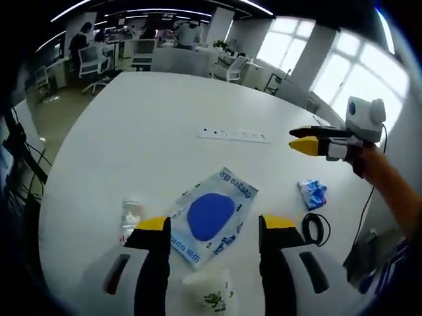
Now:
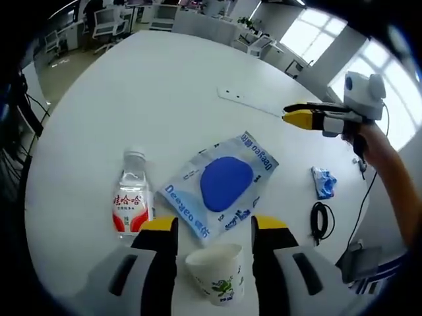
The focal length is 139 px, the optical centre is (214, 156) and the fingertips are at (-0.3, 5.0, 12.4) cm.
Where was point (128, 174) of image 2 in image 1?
[128, 219]
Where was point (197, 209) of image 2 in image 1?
[187, 240]
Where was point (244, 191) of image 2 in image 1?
[227, 221]
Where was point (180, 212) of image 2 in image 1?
[173, 244]
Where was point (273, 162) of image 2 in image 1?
[252, 190]
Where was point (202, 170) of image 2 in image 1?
[187, 208]
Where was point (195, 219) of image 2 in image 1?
[186, 249]
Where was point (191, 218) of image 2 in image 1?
[183, 248]
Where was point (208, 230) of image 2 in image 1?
[198, 256]
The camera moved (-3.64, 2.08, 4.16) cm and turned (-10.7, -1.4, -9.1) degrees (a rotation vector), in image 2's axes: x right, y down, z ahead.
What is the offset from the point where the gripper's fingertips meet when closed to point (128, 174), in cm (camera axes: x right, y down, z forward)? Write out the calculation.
Same point in image 1: (128, 219)
Lens distortion: too large to triangulate
Estimated depth: about 14.2 cm
Right of the camera: about -10.3 cm
Down from the camera: about 2.1 cm
Offset = (right, down, depth) - fingertips = (-10.3, 2.1, 14.2) - (-0.3, 5.0, 12.4) = (-10.0, -2.9, 1.8) cm
Is that point where the fingertips would close? no
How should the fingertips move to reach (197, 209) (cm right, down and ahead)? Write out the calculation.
Same point in image 1: (187, 240)
Lens distortion: too large to triangulate
Estimated depth: about 18.9 cm
Right of the camera: about -2.5 cm
Down from the camera: about 7.6 cm
Offset = (right, down, depth) - fingertips = (-2.5, 7.6, 18.9) - (-0.3, 5.0, 12.4) = (-2.2, 2.6, 6.5) cm
Is that point where the fingertips would close? no
